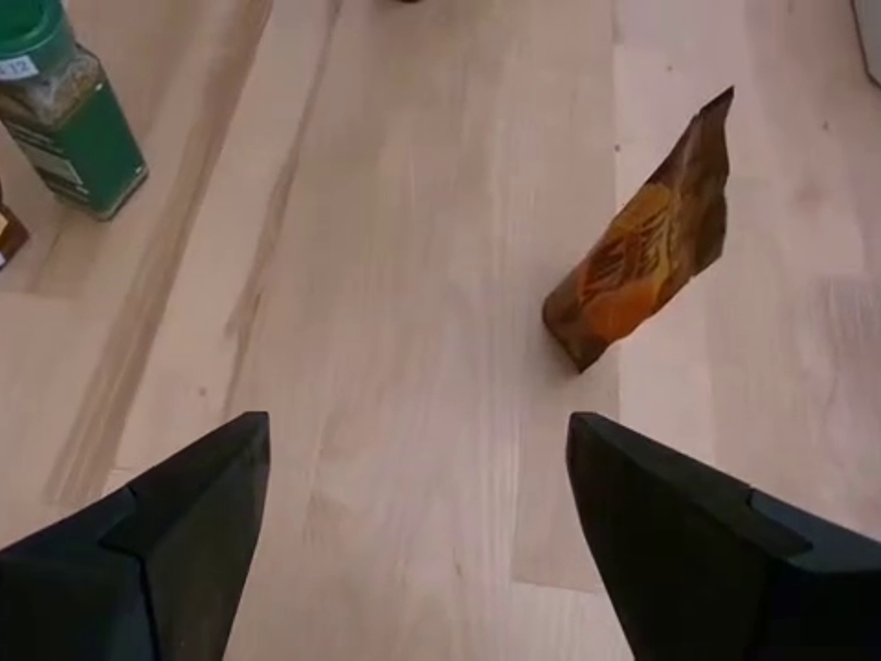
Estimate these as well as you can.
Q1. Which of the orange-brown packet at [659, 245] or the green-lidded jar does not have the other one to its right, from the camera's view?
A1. the orange-brown packet

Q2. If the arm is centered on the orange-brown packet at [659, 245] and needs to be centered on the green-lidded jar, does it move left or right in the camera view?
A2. left

